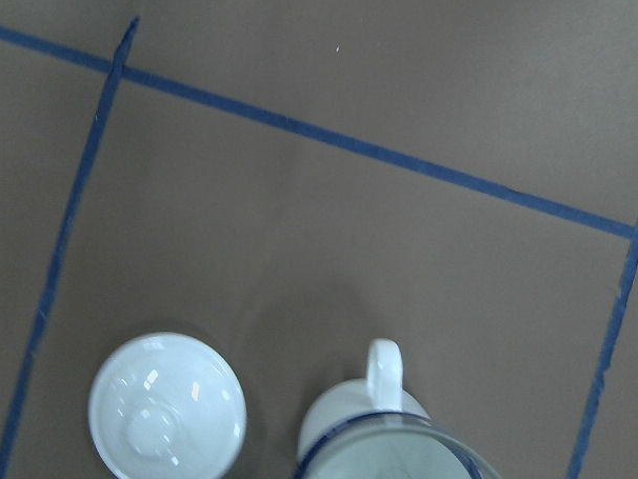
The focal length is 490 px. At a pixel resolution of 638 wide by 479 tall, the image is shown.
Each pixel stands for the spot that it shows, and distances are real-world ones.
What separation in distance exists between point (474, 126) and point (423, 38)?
74 mm

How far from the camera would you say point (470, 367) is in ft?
1.136

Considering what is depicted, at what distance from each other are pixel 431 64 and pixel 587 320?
215 mm

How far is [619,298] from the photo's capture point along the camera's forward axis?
34.8 centimetres

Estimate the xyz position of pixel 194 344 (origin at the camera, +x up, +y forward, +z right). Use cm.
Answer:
(-7.3, 33.6, -8.6)

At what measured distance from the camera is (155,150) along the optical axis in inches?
13.80

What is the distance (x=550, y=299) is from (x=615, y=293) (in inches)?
1.86

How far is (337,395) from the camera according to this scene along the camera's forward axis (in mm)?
327

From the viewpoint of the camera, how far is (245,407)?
0.345 metres

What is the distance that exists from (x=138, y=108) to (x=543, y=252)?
0.307 meters

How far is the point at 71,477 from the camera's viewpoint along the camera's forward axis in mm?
342

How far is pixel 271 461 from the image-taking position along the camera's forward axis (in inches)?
13.55

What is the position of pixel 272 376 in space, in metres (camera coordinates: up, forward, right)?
(-0.097, 0.346, -0.033)

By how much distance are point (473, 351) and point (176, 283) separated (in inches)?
8.51

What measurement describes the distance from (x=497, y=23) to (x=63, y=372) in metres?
0.398

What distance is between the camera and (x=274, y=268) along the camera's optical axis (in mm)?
348

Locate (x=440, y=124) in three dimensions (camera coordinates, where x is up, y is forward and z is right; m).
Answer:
(0.082, 0.352, 0.087)

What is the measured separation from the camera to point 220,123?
0.352 m
